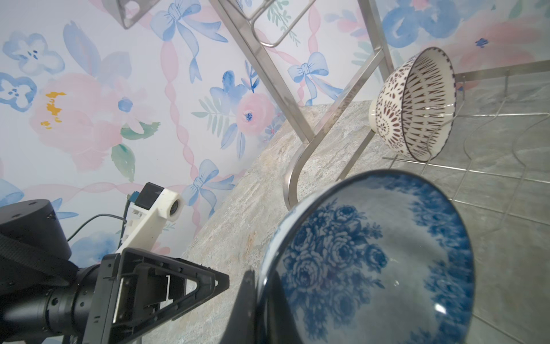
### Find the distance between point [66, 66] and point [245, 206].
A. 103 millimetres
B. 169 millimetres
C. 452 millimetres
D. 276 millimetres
C

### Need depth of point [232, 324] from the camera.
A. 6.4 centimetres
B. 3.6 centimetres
A

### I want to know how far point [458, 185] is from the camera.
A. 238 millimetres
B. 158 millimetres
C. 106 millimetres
A

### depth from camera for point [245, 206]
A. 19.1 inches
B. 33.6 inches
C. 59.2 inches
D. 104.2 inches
A

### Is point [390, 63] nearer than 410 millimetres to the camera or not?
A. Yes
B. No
A

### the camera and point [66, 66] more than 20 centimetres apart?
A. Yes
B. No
A

